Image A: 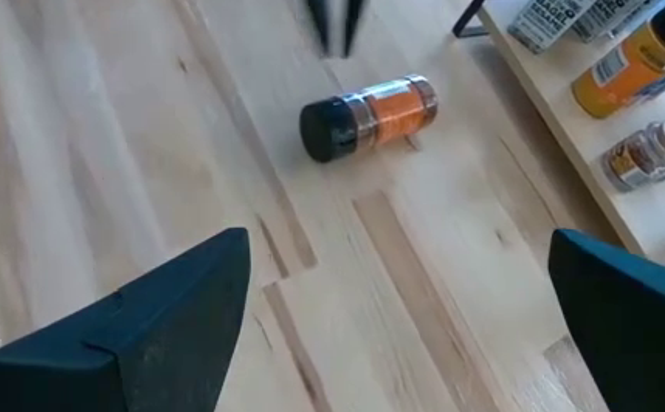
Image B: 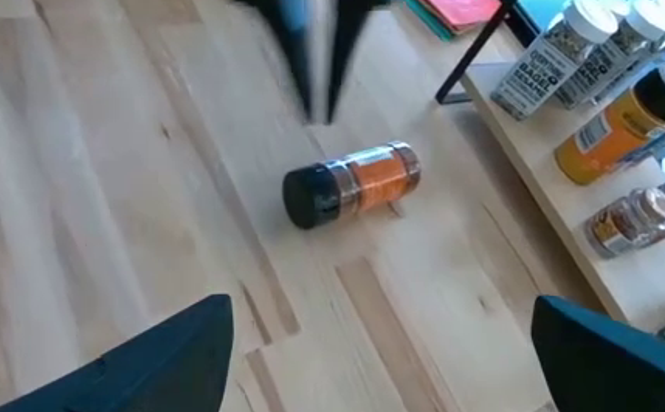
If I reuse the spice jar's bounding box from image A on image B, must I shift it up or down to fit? down
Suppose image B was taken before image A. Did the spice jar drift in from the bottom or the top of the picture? the bottom
